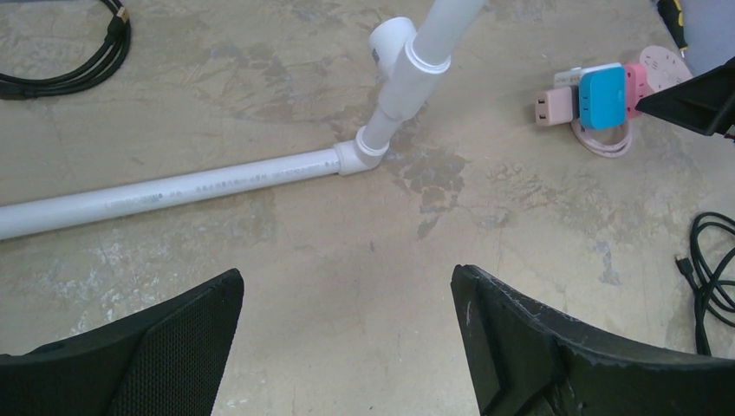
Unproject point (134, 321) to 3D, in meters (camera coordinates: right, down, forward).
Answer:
(-0.057, 0.026, 0.088)

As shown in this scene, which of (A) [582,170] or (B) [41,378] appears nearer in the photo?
(B) [41,378]

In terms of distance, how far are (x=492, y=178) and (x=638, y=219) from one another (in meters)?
0.218

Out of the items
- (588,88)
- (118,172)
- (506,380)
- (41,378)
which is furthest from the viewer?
(588,88)

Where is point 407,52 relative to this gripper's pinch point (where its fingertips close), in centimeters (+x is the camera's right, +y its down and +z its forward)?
(3.0, -12.8, 9.4)

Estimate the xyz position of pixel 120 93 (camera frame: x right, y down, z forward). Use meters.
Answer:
(-0.248, -0.116, 0.361)

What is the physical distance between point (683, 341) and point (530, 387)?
517mm

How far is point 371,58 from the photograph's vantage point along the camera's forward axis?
451 millimetres

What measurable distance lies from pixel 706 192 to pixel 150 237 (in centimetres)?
72.0

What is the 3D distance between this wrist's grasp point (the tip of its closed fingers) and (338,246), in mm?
227

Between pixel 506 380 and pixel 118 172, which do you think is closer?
pixel 506 380

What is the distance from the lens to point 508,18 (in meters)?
0.536

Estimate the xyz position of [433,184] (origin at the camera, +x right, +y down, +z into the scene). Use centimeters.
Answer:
(6.8, -3.1, 42.3)

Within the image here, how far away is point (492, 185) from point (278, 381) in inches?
12.29

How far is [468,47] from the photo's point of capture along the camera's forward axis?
1.633 ft

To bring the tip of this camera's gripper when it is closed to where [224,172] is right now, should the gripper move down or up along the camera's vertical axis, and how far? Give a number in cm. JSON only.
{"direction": "up", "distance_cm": 6.0}

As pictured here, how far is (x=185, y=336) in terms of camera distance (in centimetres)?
9.5

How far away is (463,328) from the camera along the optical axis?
0.449 ft

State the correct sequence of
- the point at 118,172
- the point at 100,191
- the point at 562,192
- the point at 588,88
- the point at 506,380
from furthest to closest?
the point at 562,192
the point at 588,88
the point at 118,172
the point at 100,191
the point at 506,380

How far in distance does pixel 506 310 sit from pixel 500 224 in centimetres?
35.0

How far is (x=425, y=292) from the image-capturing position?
15.09 inches

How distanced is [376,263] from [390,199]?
71mm

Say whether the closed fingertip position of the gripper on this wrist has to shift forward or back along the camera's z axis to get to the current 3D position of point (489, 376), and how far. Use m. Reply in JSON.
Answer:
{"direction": "back", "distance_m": 0.039}

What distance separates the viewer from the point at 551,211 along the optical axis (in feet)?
1.496

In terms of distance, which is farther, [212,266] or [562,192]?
[562,192]

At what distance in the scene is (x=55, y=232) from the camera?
0.312 meters

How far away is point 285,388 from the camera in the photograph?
1.066ft
